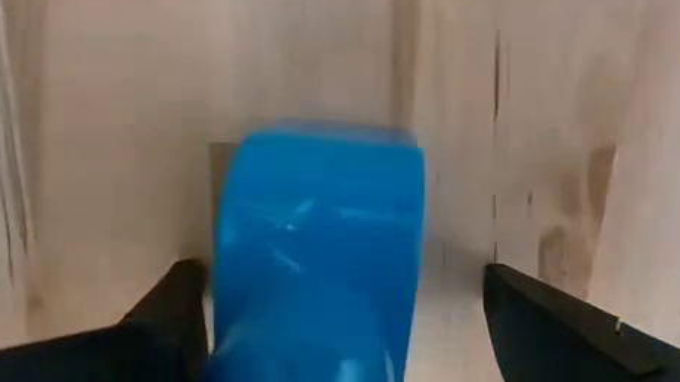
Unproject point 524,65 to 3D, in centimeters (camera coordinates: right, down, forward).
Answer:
(3.8, -2.5, 9.7)

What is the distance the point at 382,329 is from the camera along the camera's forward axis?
0.269 ft

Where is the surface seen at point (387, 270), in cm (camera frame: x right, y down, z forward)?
(0.8, 1.4, 8.2)

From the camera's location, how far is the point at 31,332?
0.12 m

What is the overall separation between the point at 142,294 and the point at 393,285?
0.07 meters

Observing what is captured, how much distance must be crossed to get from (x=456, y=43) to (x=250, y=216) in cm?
5.4

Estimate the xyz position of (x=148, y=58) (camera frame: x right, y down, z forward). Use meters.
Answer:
(-0.040, -0.028, 0.102)

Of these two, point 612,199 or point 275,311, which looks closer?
point 275,311

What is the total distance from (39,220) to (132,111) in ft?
0.12

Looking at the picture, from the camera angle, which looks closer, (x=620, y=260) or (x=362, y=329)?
(x=362, y=329)

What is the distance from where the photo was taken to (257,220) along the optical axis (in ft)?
0.27

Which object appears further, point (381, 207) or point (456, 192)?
point (456, 192)

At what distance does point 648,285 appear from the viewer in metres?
0.11

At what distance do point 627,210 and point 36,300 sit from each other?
140 millimetres

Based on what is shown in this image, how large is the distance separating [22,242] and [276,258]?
0.238 feet

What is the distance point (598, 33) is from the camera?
0.09 m

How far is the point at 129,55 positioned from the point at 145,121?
1.4 cm

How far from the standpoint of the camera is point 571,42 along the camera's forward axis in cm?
9.5

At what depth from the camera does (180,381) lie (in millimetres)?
74

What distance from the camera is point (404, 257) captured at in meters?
0.08

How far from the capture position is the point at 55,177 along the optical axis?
110mm
